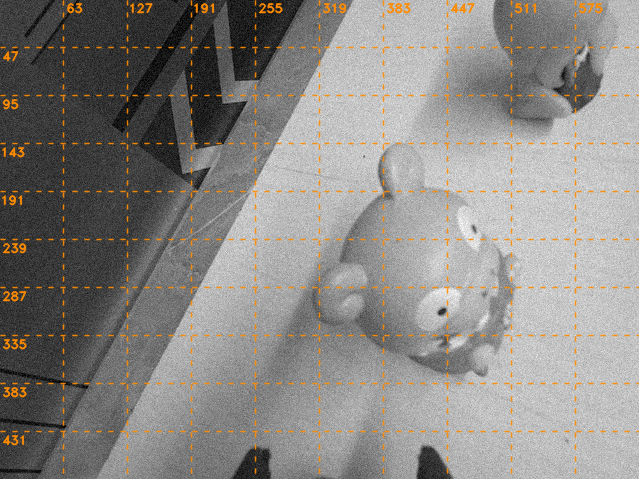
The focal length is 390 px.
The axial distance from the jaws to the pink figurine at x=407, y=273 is 0.014m.
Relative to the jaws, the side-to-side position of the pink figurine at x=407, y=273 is 0.016m to the right.
